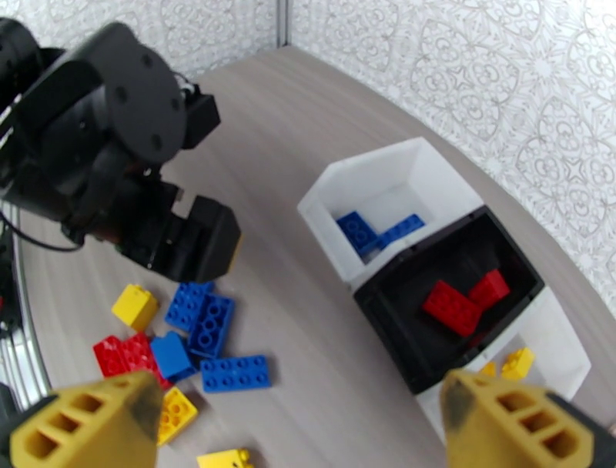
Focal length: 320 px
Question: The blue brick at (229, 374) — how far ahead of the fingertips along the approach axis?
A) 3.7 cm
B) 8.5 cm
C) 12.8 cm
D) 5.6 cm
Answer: C)

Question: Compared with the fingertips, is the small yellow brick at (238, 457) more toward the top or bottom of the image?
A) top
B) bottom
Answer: B)

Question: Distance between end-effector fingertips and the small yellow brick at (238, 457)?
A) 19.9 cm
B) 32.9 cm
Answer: A)

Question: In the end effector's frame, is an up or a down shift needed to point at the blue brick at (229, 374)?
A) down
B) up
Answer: A)

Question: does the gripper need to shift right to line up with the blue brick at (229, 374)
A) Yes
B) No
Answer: B)

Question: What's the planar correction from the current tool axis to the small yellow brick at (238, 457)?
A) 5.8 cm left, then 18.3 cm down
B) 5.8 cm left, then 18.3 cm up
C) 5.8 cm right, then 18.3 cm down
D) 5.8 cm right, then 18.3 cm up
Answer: A)

